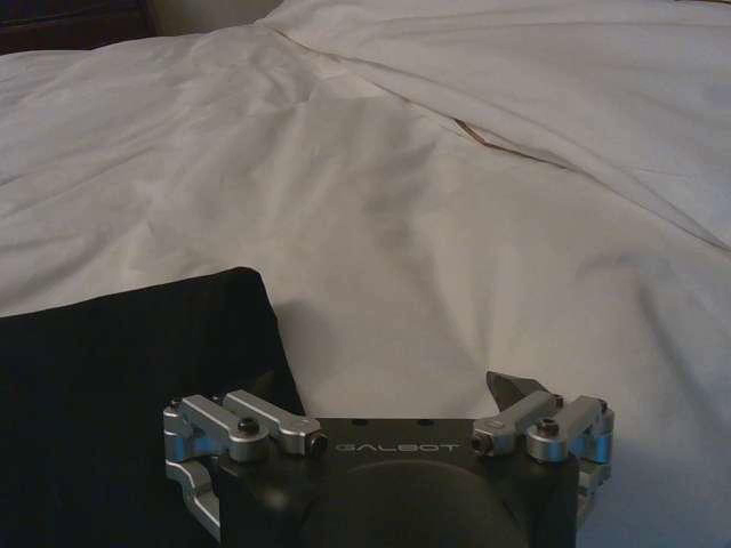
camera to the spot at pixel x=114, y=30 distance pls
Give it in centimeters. 251.8 centimetres.
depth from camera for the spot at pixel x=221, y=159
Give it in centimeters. The camera is 42.1 centimetres from the spot at pixel x=221, y=159.
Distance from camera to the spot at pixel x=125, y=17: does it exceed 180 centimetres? yes
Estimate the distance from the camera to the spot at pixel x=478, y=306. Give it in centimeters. Its depth is about 23.6 centimetres.
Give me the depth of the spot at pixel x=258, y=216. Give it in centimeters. 34.8 centimetres, roughly.
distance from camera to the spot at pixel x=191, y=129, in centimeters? Around 54.7 centimetres.
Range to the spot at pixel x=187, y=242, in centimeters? Around 33.4 centimetres.
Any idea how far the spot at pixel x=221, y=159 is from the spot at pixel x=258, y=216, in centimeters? I'd say 11.1 centimetres.
